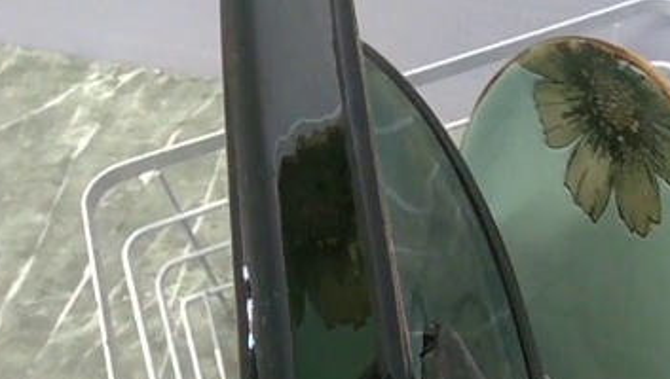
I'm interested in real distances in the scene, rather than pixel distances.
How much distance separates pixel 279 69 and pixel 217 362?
1.190ft

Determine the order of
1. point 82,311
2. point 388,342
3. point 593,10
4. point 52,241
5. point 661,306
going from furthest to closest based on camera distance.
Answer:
point 52,241
point 82,311
point 593,10
point 661,306
point 388,342

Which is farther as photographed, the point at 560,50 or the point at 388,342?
the point at 560,50

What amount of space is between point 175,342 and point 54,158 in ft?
0.58

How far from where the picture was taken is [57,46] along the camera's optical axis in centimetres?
63.7

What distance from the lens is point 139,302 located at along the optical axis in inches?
18.70

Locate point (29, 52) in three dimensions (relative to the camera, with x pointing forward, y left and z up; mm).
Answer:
(643, 226, 102)

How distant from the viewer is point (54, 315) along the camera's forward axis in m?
0.48

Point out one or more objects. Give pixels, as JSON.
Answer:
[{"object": "square plate", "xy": [298, 71]}]

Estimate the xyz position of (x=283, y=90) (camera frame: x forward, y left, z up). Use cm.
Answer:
(10.6, 0.6, 1.2)

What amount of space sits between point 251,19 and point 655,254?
0.751 ft

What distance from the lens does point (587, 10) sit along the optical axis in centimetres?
43.9

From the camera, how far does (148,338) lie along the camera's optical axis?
0.47 metres

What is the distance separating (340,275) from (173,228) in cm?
41.4

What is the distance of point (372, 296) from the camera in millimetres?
118

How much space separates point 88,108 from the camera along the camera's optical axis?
593 mm

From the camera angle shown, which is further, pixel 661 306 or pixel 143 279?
pixel 143 279

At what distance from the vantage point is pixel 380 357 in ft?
0.38
